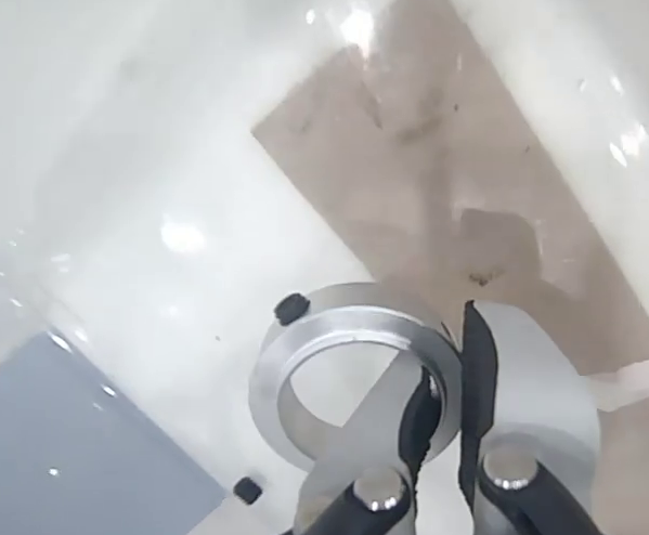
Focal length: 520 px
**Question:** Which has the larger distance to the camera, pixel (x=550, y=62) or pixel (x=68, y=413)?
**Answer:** Pixel (x=68, y=413).

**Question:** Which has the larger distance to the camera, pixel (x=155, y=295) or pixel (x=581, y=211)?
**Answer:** Pixel (x=155, y=295).

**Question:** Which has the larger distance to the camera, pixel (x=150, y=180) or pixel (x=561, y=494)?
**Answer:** Pixel (x=150, y=180).

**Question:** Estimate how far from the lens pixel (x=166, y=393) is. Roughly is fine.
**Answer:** Approximately 7 inches.

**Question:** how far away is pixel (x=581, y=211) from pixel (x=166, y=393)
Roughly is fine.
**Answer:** Approximately 5 inches.

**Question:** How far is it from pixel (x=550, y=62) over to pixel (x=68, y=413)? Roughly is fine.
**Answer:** Approximately 7 inches.

